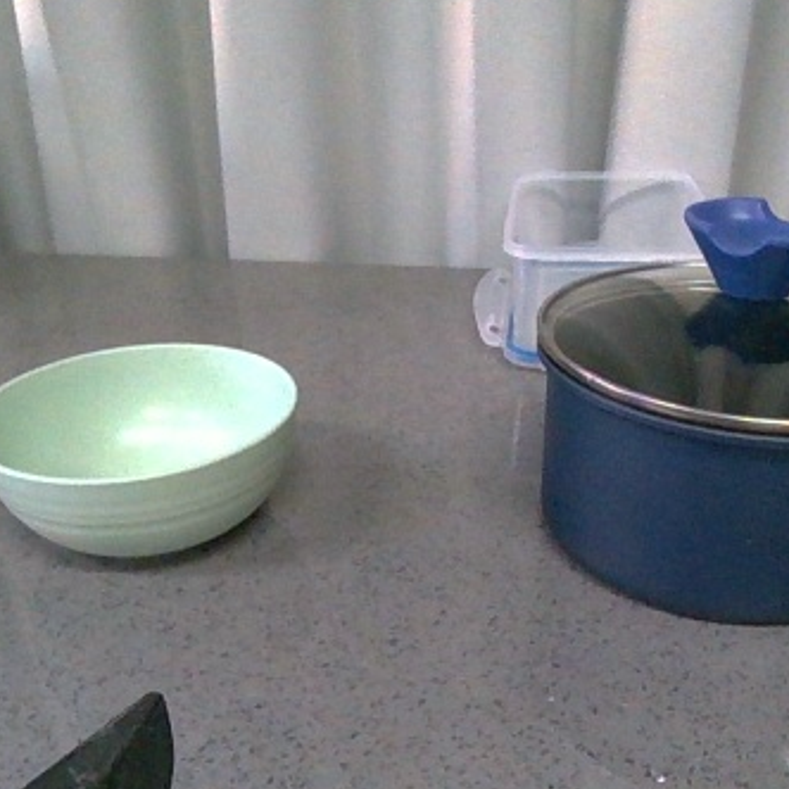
the green bowl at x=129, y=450 distance along gripper axis: 331 mm
the green bowl left/right from fingers: Left: 172 mm
